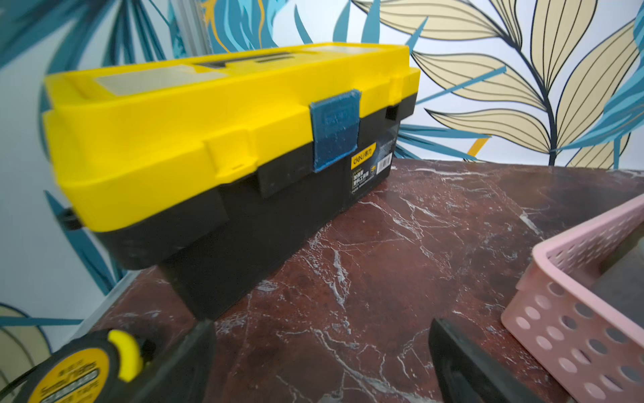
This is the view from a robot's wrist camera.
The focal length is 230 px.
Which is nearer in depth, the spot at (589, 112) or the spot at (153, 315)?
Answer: The spot at (153, 315).
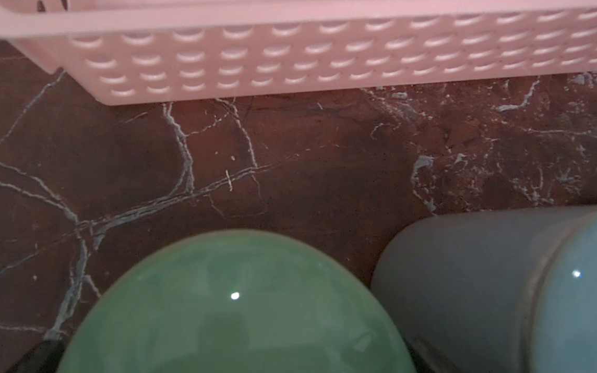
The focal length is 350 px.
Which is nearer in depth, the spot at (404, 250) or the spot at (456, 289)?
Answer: The spot at (456, 289).
